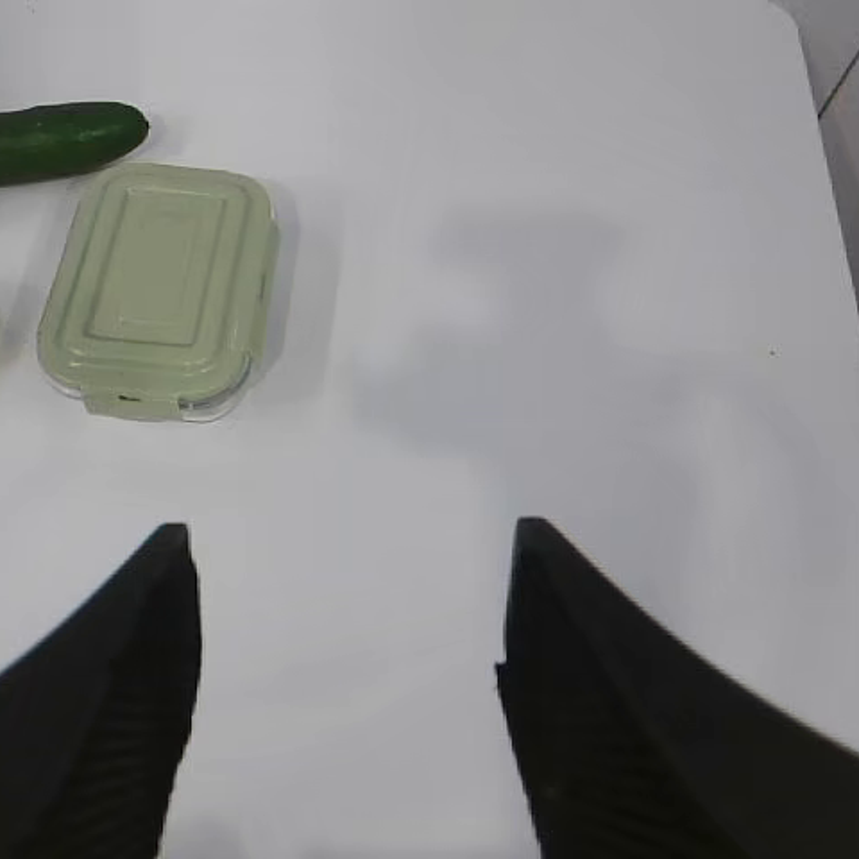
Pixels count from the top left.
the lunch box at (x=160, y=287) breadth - 10.7 cm
